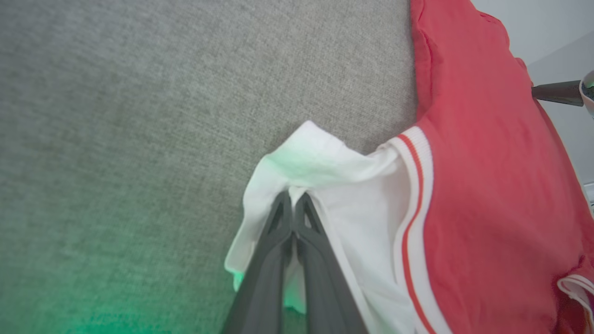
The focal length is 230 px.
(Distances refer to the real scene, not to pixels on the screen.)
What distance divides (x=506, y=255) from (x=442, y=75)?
0.140 metres

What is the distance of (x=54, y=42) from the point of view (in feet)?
0.205

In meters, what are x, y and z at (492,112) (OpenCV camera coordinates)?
(0.161, -0.054, 0.182)

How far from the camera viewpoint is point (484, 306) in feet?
0.501

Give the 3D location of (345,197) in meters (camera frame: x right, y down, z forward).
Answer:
(0.023, 0.010, 0.108)

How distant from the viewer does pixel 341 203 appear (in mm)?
108

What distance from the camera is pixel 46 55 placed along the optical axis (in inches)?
2.44

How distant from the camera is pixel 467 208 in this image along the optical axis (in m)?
0.149

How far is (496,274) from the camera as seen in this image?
6.26 inches

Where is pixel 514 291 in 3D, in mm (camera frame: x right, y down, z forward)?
(163, 85, 161)

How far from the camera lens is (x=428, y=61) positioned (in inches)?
6.03

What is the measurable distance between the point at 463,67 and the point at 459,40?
0.075 ft

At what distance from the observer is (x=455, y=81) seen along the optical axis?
16.1 centimetres

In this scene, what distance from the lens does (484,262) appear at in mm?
156
